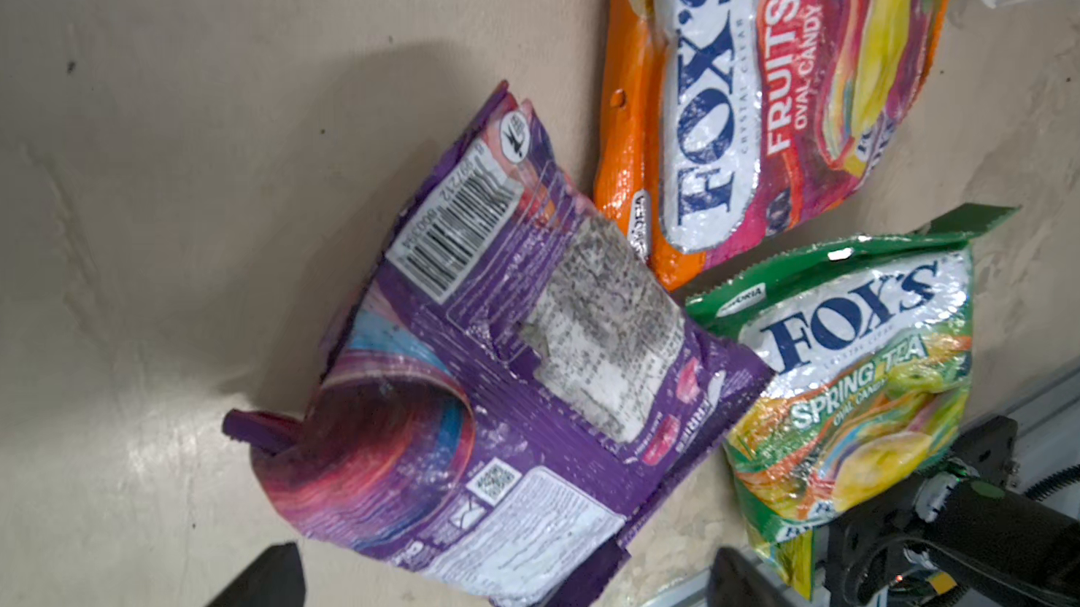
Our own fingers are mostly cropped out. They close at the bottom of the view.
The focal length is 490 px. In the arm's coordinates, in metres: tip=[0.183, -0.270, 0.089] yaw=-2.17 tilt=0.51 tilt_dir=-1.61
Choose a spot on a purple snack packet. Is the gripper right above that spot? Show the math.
Purple snack packet: pixel (526, 395)
Where the gripper would land: (444, 472)
Error right in the picture ~ 0.023 m
Error up in the picture ~ 0.017 m
Picture right, in the arm's axes = (cos(yaw), sin(yaw)) = (cos(-2.17), sin(-2.17)) = (-0.564, -0.826)
Picture up, in the arm's axes = (-sin(yaw), cos(yaw)) = (0.826, -0.564)
Move = error right * picture right + error up * picture up = 0.023 * (-0.564, -0.826) + 0.017 * (0.826, -0.564) = (0.001, -0.029) m
Target = tip + move = (0.183, -0.270) + (0.001, -0.029) = (0.184, -0.299) m
Length of the move = sqrt(0.001**2 + (-0.029)**2) = 0.029 m
Lined up (within 0.02 m)? 0.029 >= 0.02, so no
